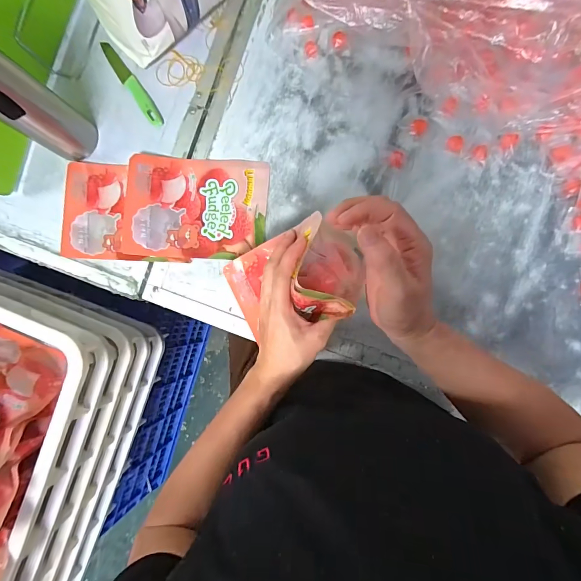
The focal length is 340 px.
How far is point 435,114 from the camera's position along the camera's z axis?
498 mm

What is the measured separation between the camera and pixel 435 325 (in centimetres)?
31.8

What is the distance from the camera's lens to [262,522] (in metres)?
0.237

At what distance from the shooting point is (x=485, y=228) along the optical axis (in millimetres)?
486

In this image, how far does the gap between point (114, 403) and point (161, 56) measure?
59.8 centimetres

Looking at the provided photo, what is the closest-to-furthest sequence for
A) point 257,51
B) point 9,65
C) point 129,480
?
point 9,65, point 257,51, point 129,480

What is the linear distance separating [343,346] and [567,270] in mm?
320

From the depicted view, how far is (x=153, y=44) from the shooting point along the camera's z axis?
1.741 ft

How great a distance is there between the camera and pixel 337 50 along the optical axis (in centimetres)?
52.9

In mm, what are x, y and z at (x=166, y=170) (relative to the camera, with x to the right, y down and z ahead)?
(-199, -193, 552)

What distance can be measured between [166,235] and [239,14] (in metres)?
0.376

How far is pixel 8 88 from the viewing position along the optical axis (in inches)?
17.25

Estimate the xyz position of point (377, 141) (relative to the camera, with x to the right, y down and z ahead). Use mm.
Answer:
(129, -223, 515)

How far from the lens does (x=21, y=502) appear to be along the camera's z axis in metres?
0.475

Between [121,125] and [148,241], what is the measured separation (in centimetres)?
20.4

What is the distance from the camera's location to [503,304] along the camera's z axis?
477 mm

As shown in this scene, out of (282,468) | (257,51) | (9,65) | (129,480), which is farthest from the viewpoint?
(129,480)

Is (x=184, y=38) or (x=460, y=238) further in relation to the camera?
(x=184, y=38)

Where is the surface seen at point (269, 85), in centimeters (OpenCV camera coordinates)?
(-3.4, -32.4, 54.6)

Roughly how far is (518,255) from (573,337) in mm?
130

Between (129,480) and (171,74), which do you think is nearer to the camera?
(171,74)

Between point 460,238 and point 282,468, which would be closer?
point 282,468

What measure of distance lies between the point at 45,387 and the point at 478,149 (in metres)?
0.698
